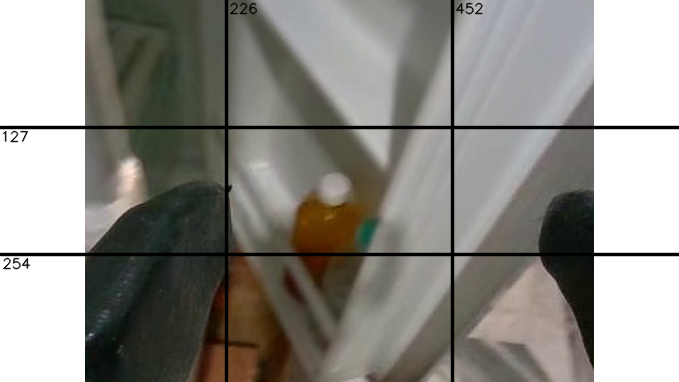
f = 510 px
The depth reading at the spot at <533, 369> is 90.0cm.
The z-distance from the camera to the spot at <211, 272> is 9.3cm.
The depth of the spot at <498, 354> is 90.4cm.
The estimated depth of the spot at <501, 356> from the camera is 90.3cm.
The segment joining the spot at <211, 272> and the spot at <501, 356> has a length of 91.5cm.
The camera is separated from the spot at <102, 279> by 6.5cm.
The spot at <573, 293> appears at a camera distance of 9.2cm.
